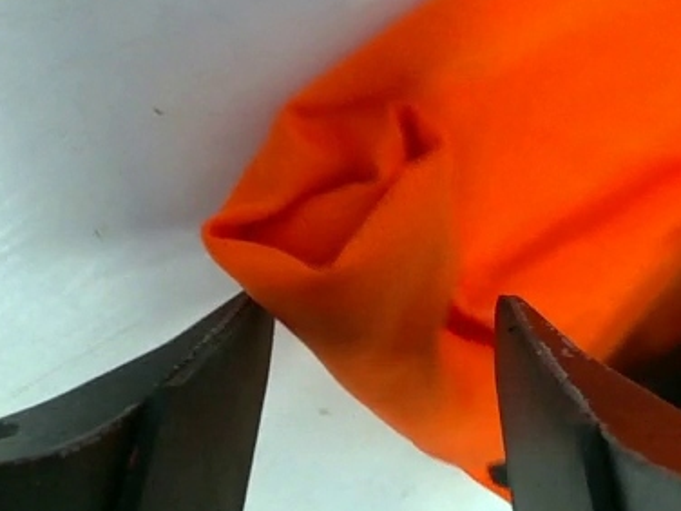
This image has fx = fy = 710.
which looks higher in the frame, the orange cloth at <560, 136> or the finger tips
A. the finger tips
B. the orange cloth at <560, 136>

B.

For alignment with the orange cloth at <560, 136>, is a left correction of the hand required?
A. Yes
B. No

B.

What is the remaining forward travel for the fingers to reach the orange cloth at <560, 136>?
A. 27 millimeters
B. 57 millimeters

B.

